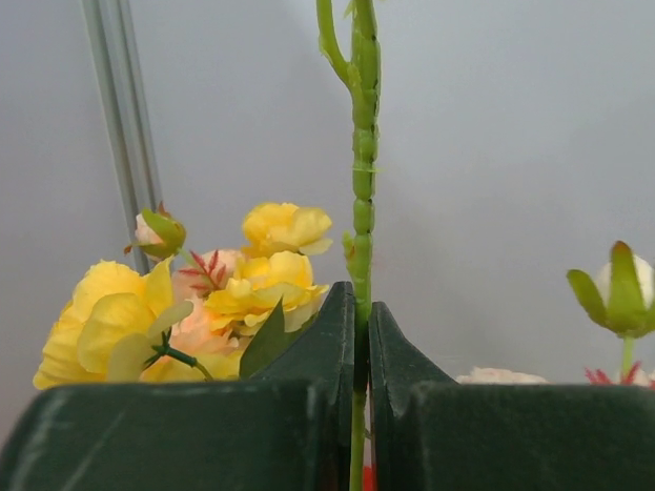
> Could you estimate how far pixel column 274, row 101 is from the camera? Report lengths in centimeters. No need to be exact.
The camera sees pixel column 274, row 101 at a depth of 48 centimeters.
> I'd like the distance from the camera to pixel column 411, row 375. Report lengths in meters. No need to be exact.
The estimated depth of pixel column 411, row 375 from the camera is 0.08 meters.
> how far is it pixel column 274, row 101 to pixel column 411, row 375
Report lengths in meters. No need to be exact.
In the real scene, pixel column 274, row 101 and pixel column 411, row 375 are separated by 0.44 meters, point to point.
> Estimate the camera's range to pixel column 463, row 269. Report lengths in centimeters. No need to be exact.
Measured from the camera, pixel column 463, row 269 is 46 centimeters away.
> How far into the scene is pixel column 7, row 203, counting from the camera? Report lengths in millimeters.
Along the camera's viewing axis, pixel column 7, row 203 is 431 millimeters out.
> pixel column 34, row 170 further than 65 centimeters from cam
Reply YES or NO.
NO
